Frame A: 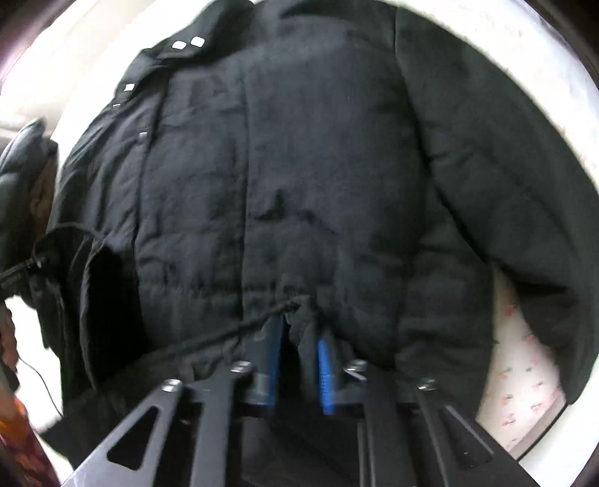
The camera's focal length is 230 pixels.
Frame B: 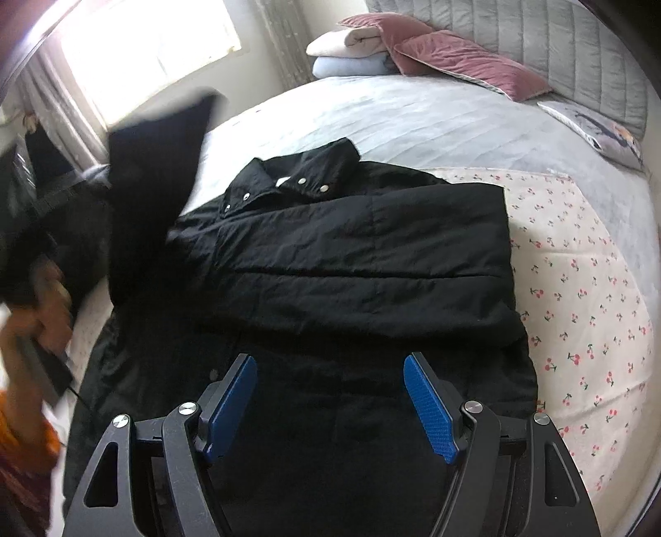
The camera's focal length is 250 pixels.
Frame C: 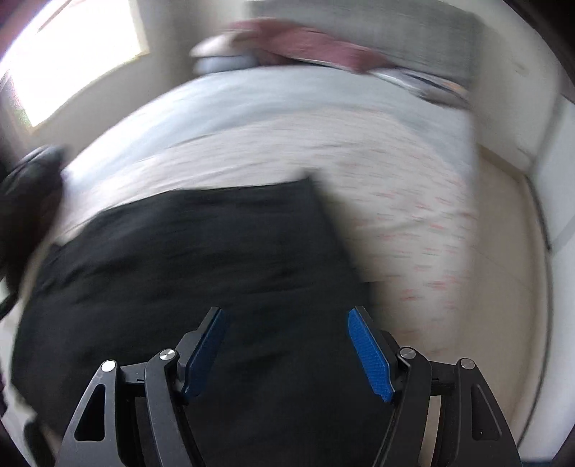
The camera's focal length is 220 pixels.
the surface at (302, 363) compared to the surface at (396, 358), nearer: surface at (396, 358)
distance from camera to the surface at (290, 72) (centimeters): 79.4
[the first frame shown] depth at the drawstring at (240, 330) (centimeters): 14.1
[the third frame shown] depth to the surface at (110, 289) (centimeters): 18.2
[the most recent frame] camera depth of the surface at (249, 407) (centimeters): 12.7
